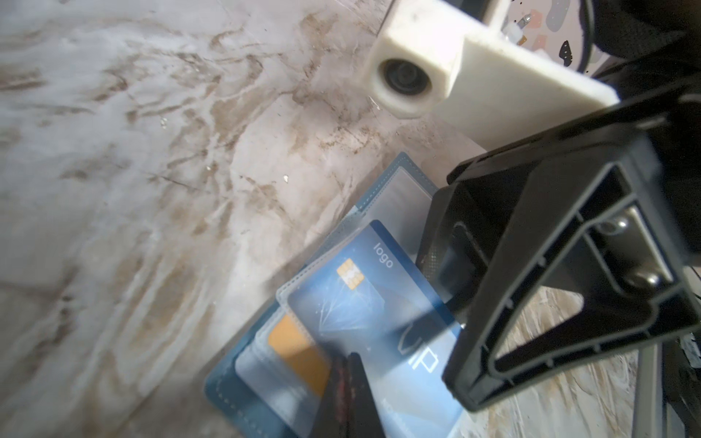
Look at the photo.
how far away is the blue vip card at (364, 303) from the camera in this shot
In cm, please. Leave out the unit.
10.1

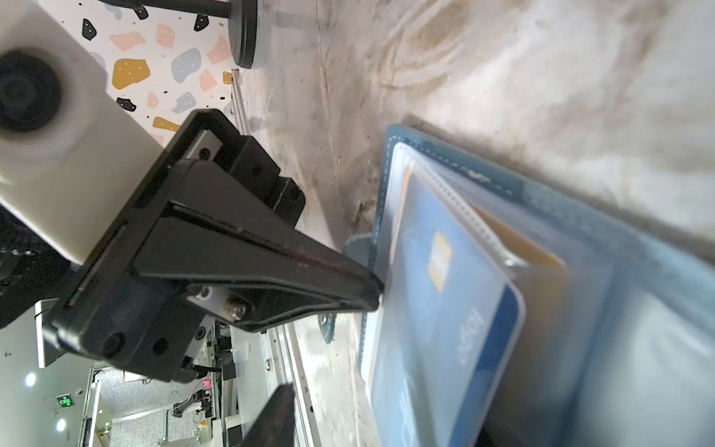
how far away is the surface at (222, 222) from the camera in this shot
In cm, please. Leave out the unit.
12.5

